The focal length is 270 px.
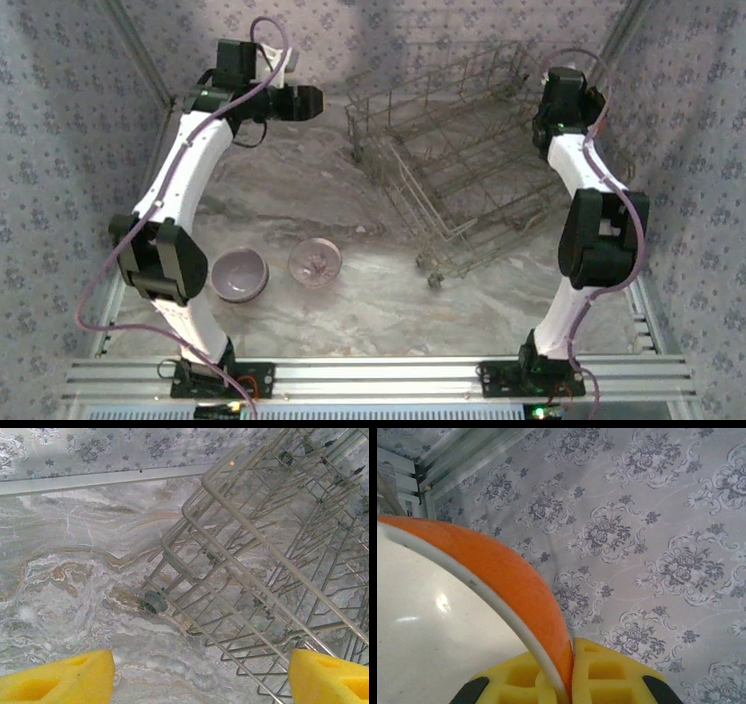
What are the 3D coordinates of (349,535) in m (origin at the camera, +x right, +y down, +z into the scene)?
(0.397, -0.073, 0.615)

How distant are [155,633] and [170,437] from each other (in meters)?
0.319

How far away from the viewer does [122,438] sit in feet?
1.332

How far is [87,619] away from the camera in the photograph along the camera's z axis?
1.140 feet

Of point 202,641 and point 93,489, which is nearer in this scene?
point 202,641

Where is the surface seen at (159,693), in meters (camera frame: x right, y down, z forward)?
(-0.033, 0.165, 0.344)

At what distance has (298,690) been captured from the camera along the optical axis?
84 millimetres

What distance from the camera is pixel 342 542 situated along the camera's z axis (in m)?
0.594

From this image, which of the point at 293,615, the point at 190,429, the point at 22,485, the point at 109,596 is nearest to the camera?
the point at 293,615

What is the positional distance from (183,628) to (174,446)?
31.5 centimetres

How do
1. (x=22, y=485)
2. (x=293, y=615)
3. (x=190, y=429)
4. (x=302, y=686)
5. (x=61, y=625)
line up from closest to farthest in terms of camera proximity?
(x=302, y=686) → (x=293, y=615) → (x=61, y=625) → (x=22, y=485) → (x=190, y=429)

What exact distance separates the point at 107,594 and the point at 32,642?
0.102 metres

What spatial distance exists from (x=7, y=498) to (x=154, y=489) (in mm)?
216

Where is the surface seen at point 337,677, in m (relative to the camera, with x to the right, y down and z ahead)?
(0.040, 0.029, 0.067)

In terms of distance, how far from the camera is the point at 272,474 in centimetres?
59.6

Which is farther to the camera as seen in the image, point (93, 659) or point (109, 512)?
point (109, 512)

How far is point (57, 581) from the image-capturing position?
0.352 metres

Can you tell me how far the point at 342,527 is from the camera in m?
0.611

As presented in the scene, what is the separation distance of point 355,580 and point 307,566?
0.438 feet

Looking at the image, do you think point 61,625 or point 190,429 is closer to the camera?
point 61,625

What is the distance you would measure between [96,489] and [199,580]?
27.4 centimetres

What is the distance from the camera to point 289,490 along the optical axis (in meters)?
0.596

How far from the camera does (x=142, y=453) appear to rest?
1.487ft
